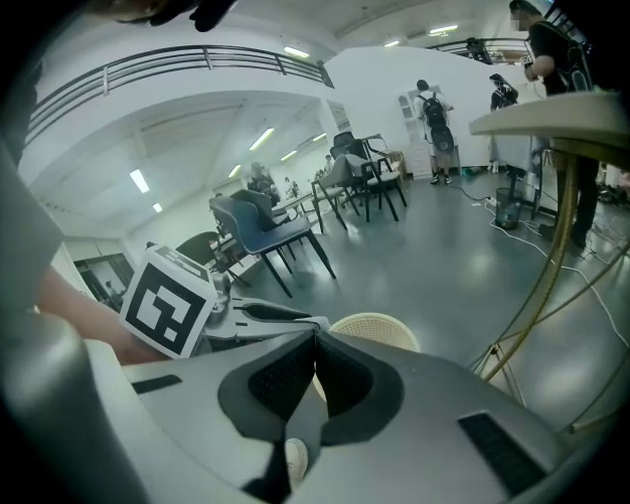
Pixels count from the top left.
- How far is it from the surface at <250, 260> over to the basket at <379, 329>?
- 2.07 m
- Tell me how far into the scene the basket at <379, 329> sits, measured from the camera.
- 0.43 m
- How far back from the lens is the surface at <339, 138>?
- 1.99 m
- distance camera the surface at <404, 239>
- 1.17 m
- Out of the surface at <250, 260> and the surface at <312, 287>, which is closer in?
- the surface at <312, 287>
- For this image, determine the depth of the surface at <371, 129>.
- 3.11 m
